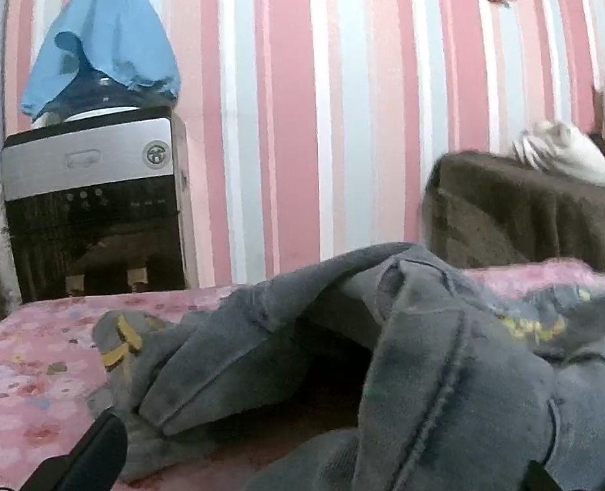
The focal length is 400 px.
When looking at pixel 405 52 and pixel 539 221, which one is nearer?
pixel 539 221

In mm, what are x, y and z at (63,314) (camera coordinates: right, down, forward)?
(-338, 87, 490)

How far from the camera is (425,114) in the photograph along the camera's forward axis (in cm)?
105.1

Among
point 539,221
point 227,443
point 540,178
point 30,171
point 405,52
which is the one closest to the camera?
point 227,443

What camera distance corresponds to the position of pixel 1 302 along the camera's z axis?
74.5 centimetres

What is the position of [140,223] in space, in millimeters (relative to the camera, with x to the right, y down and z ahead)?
(-291, -46, 689)

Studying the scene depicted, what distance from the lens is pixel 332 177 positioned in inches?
41.31

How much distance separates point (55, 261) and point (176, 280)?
25.1cm

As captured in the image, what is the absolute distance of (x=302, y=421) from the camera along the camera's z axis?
0.270 metres

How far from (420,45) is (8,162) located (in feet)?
3.419

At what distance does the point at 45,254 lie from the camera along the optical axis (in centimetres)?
66.3

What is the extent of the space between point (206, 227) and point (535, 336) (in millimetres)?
841

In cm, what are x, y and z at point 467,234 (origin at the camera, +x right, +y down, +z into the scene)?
(40.6, -3.6, 93.6)

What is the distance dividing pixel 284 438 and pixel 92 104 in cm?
78.9

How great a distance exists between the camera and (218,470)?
8.64 inches

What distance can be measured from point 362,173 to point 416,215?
199 mm

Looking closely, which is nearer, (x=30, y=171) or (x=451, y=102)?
(x=30, y=171)

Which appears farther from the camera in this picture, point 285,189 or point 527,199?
point 285,189

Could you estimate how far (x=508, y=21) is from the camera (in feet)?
3.360

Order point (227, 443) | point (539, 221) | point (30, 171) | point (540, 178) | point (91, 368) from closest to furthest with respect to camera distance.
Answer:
point (227, 443)
point (91, 368)
point (30, 171)
point (539, 221)
point (540, 178)

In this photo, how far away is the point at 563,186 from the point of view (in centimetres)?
71.5

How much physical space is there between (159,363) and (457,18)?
4.016 ft

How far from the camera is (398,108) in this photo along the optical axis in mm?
1036
